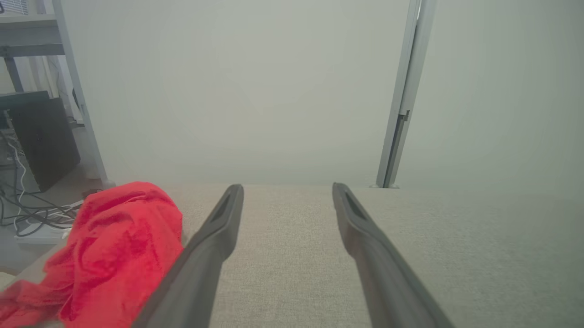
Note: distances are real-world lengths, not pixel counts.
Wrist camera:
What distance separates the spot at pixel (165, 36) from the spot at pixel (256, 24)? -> 25.6 centimeters
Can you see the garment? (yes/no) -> Yes
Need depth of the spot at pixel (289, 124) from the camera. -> 70.9 centimeters
